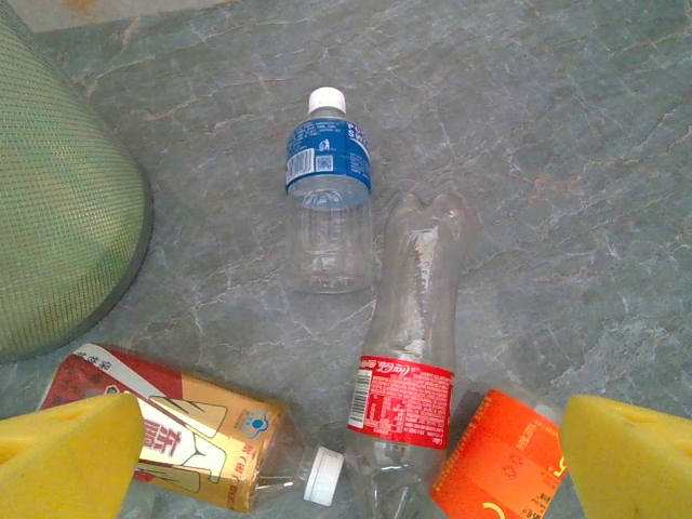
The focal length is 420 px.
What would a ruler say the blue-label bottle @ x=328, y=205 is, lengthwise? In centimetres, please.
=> About 16.2 centimetres
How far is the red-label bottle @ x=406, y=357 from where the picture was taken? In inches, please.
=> About 9.9 inches
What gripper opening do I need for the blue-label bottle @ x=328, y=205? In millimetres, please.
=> About 62 millimetres
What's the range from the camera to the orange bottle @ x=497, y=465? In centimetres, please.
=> About 23.3 centimetres
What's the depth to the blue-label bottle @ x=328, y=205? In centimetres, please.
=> About 28.7 centimetres
